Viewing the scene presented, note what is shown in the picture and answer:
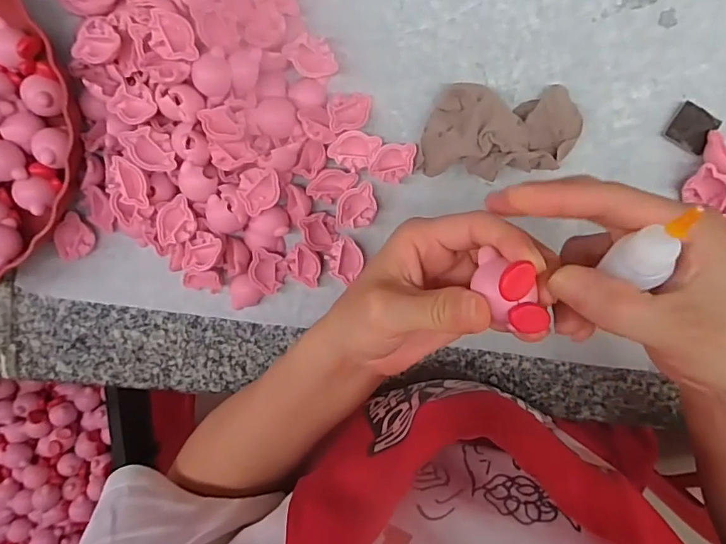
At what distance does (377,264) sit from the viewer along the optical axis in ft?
0.816

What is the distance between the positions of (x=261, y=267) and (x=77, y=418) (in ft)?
1.429

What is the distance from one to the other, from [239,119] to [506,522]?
0.298 meters

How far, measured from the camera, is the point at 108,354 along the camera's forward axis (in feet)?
1.397

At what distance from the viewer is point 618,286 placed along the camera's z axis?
0.187 metres

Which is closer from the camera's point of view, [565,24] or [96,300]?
[565,24]

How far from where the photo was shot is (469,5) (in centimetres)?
34.8

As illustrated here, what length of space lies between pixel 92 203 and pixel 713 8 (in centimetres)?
47.1

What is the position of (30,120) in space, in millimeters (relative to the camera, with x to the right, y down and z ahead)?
(-245, -112, 381)

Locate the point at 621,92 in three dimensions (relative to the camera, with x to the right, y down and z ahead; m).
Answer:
(0.184, -0.128, 0.339)

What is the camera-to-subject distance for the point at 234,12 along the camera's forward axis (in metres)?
0.343

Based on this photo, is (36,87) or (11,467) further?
(11,467)

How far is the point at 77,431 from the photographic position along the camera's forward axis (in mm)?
645

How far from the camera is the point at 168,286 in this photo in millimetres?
409

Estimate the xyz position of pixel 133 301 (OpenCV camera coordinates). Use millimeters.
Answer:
(-191, 25, 424)

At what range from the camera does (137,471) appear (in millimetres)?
342

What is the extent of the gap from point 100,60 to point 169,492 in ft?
0.974

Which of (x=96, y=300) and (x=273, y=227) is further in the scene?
(x=96, y=300)

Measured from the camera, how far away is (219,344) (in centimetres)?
40.9

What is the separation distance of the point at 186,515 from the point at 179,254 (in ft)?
0.582

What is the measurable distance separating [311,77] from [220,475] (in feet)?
0.945

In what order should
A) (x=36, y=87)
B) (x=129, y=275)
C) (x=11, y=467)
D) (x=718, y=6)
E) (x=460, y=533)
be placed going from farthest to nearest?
(x=11, y=467) > (x=129, y=275) > (x=36, y=87) > (x=718, y=6) > (x=460, y=533)

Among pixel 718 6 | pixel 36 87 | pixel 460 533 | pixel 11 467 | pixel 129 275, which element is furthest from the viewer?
pixel 11 467
